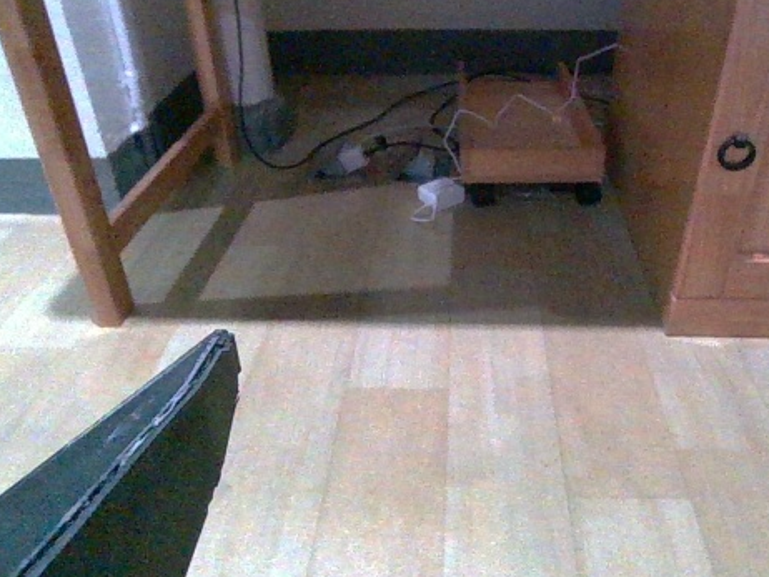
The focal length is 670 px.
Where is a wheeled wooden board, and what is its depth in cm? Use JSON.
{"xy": [531, 155], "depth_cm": 116.1}
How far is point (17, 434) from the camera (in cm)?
74.9
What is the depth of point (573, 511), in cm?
67.2
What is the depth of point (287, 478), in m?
0.712
